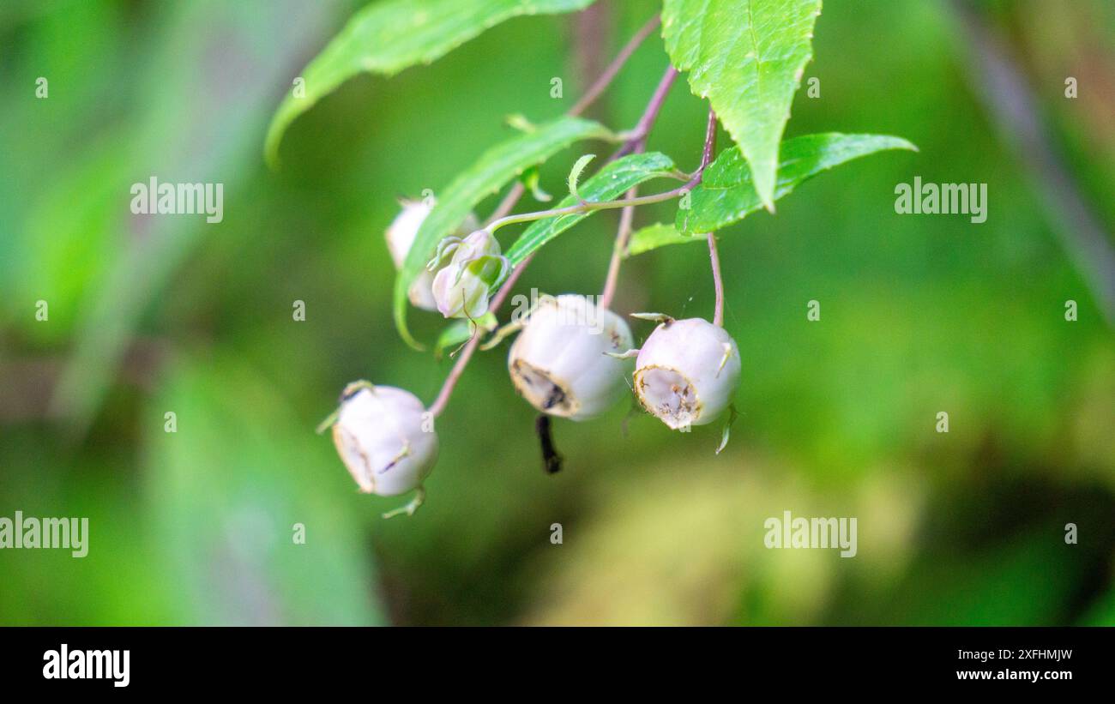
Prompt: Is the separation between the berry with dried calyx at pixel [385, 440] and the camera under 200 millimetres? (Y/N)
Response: Y.

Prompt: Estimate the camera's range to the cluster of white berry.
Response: 124 millimetres.

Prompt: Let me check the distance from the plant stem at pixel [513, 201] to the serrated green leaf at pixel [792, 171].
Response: 39 millimetres.

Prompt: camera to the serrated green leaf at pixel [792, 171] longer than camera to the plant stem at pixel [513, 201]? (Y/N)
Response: N.

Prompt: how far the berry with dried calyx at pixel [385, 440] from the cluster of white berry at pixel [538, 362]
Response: 19 millimetres.

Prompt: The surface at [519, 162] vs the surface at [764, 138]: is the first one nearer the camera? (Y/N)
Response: N.

